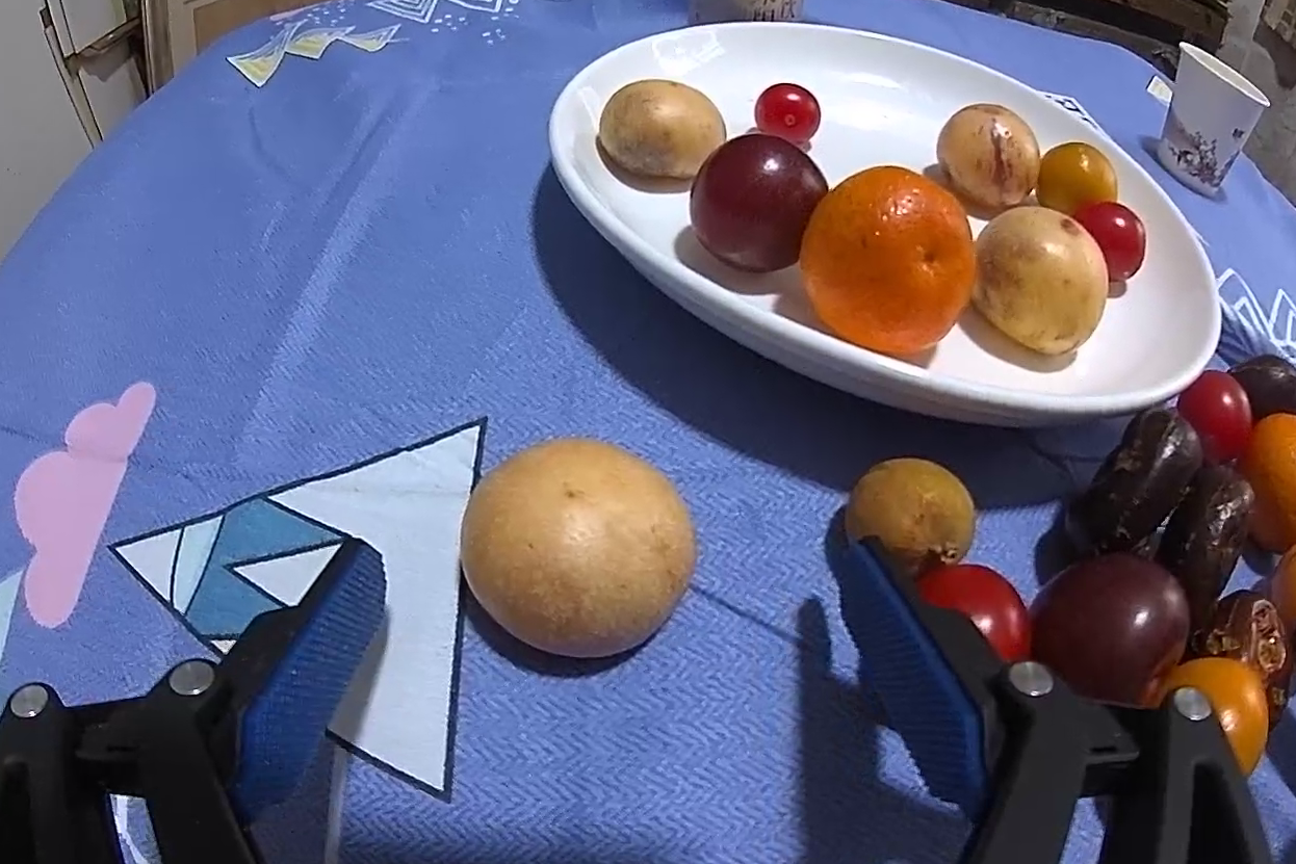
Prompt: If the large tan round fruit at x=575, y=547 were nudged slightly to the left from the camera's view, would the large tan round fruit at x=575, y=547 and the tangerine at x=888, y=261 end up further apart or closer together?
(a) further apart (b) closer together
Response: (a)

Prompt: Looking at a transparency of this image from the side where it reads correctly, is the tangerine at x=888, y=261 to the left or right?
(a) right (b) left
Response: (a)

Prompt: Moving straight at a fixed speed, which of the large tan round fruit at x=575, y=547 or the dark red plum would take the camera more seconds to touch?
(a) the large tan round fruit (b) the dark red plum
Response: (b)

